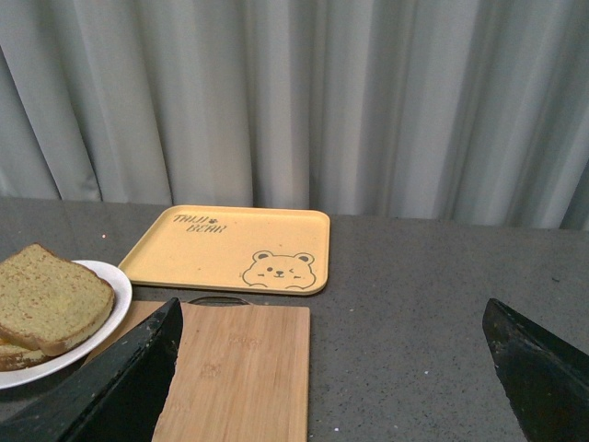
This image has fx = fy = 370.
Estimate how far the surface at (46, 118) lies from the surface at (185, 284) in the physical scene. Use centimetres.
41.7 centimeters
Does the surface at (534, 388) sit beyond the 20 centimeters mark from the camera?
nope
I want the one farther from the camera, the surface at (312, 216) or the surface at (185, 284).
the surface at (312, 216)
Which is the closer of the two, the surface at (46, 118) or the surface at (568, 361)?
the surface at (568, 361)
